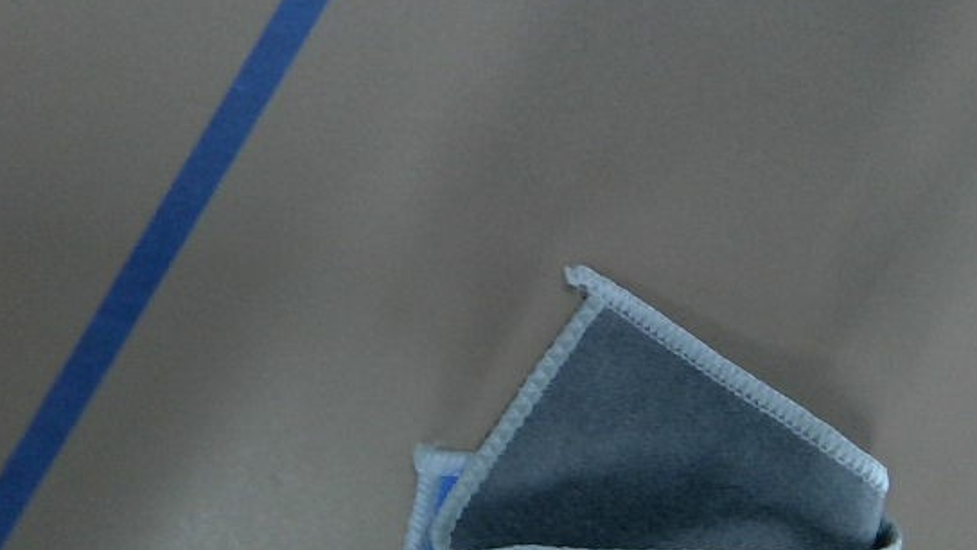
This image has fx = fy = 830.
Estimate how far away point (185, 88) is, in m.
0.21
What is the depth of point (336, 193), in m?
0.22
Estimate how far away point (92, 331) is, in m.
0.21
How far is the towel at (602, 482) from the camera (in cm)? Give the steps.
Real size ≈ 12.2 cm
Opposite edges: (419, 482), (886, 482)
Size in the image = 886 - 419 = 467 px
Distance = focal length * real size / size in the image = 830 * 12.2 / 467 = 21.7 cm
